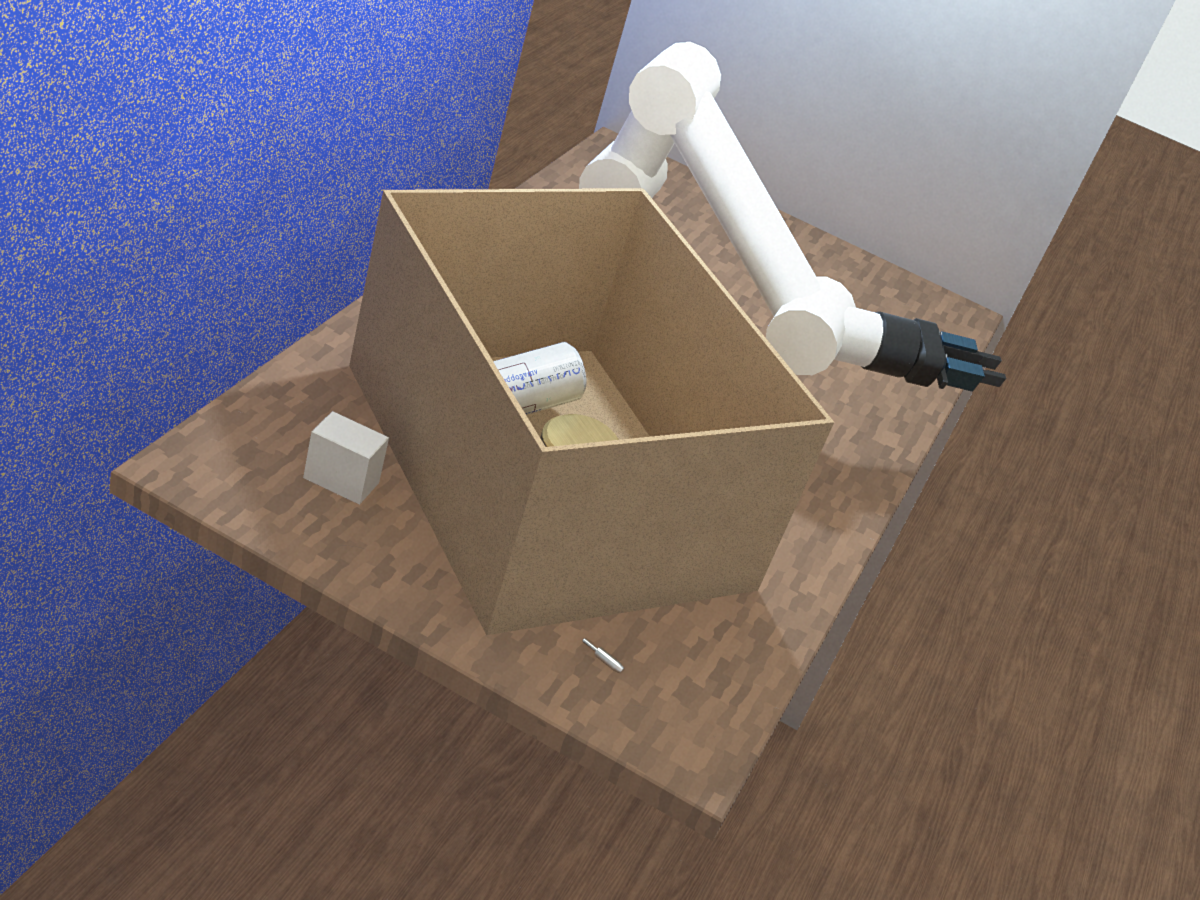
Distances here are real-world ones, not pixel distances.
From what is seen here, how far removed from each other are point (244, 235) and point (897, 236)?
2.967ft

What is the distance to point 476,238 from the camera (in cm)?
156.0

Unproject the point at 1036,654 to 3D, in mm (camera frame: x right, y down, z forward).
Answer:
(861, 404, 2944)

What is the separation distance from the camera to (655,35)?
2.110 metres

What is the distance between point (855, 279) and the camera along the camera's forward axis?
2.052m

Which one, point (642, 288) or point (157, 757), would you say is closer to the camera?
point (642, 288)

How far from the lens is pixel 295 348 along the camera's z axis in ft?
5.272

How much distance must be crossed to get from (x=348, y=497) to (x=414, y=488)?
6.8 cm

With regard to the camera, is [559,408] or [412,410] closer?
[412,410]

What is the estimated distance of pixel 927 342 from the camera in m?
1.615

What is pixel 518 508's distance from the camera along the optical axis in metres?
1.270

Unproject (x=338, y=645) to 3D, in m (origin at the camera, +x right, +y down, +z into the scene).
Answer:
(-0.437, 0.327, 2.492)

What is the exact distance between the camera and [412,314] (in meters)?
1.438

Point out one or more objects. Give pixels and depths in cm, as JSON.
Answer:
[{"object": "plug", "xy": [605, 657], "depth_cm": 135.8}]

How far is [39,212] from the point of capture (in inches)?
54.51

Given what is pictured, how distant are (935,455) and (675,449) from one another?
1.038 meters

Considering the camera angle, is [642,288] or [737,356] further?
[642,288]

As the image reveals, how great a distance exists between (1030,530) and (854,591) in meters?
0.999
